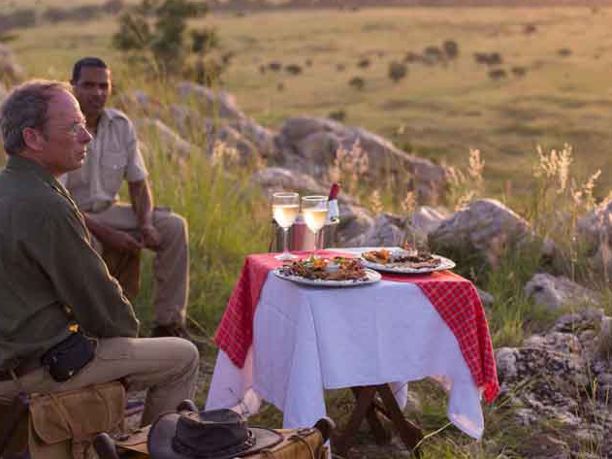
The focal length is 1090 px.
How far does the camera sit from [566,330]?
20.5 feet

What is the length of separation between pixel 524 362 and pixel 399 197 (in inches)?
225

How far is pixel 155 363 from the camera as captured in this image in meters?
4.03

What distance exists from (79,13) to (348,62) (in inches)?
1151

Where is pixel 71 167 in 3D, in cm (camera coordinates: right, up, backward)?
(-83, 22, -385)

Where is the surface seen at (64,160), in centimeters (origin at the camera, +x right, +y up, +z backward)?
(-85, 24, -382)

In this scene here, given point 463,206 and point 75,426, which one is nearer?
point 75,426

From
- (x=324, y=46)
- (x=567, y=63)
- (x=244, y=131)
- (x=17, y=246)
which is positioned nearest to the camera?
(x=17, y=246)

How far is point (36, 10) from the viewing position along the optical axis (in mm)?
68533

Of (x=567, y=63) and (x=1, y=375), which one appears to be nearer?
(x=1, y=375)

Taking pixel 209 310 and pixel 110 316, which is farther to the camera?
pixel 209 310

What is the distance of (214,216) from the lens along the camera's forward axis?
7.55m

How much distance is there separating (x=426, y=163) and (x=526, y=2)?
2682 inches

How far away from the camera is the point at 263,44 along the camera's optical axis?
46.2m

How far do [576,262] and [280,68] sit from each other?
98.6ft

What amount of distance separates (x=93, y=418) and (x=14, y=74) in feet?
44.6

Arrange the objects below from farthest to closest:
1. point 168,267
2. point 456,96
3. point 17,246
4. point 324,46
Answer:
point 324,46 → point 456,96 → point 168,267 → point 17,246

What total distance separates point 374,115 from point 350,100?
3.11 meters

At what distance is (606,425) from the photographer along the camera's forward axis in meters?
5.15

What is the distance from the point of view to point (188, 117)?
368 inches

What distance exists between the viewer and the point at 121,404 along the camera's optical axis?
3861 mm

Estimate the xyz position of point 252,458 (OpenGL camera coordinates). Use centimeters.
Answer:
(-16, -67, -315)

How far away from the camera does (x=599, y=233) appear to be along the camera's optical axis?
7605 millimetres
